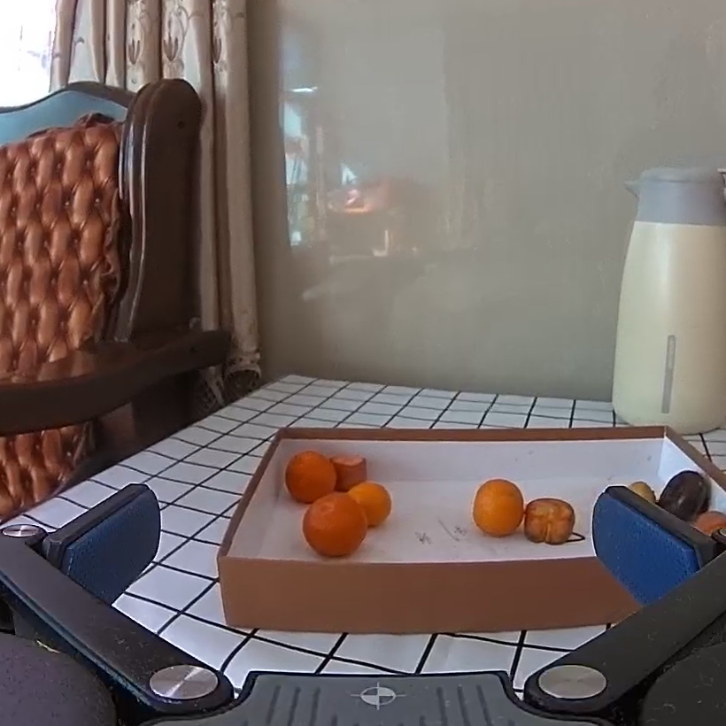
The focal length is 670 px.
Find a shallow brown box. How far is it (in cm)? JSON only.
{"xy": [420, 573], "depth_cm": 33.2}
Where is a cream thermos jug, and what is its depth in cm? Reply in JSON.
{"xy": [676, 333], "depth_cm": 62.4}
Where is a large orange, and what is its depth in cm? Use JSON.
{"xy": [332, 525], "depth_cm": 41.6}
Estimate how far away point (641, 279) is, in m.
0.65
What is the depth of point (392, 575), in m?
0.33
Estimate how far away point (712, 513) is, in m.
0.42
